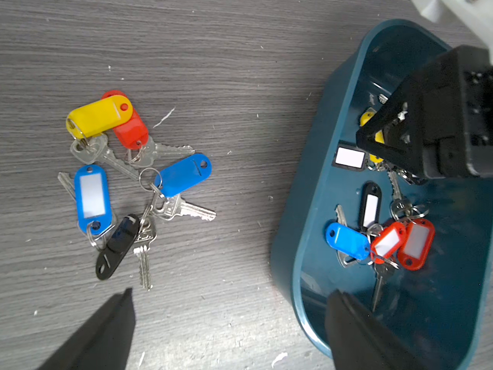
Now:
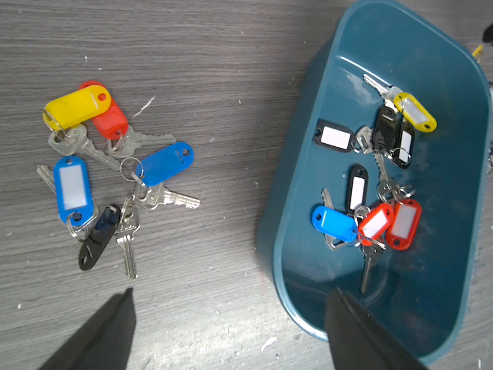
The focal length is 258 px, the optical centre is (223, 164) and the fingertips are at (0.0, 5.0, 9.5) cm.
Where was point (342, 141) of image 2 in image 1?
[356, 159]
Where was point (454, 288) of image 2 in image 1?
[466, 309]
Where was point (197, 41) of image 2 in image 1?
[218, 54]
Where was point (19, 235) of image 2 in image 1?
[38, 241]
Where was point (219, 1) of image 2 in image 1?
[240, 15]
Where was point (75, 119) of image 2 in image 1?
[98, 128]
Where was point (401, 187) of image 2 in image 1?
[414, 206]
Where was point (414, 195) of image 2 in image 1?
[427, 215]
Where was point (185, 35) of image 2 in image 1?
[206, 48]
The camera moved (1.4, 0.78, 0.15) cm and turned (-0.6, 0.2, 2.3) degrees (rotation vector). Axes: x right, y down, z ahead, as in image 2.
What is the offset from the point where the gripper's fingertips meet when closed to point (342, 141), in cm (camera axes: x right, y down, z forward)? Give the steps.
In image 1: (356, 159)
Lens distortion: small
With the camera's turn undone = (356, 159) rotated by (0.6, -0.2, -2.3) degrees = (355, 151)
Disparity in x = 355 - 342 = 13 px
Pixels from centre = 355 - 223 = 132 px
Depth = (focal length * move right - pixels from centre * move ahead) / disparity = (258 * 1.4 - 132 * 0.15) / 13 = (361.2 - 19.8) / 13 = 341.4 / 13 = 26.3 cm
Right of the camera ~ 12.0 cm
Down from the camera ~ -2.2 cm
From the fingertips = (right, down, depth) - fingertips = (12.0, -2.2, 26.3) - (0.0, 5.0, 9.5) = (12.0, -7.2, 16.8) cm
Is that point where the fingertips would close? no
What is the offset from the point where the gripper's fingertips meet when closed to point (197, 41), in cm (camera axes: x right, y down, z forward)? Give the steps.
In image 1: (218, 54)
Lens distortion: small
With the camera's turn undone = (218, 54) rotated by (0.6, -0.2, -2.3) degrees = (213, 51)
Disparity in x = 213 - 197 = 16 px
Pixels from centre = 213 - 223 = -10 px
Depth = (focal length * move right - pixels from centre * move ahead) / disparity = (258 * 1.4 - (-10) * 0.15) / 16 = (361.2 - (-1.5)) / 16 = 362.7 / 16 = 22.7 cm
Right of the camera ~ -2.3 cm
Down from the camera ~ -10.1 cm
From the fingertips = (right, down, depth) - fingertips = (-2.3, -10.1, 22.7) - (0.0, 5.0, 9.5) = (-2.3, -15.1, 13.2) cm
Is that point where the fingertips would close? no
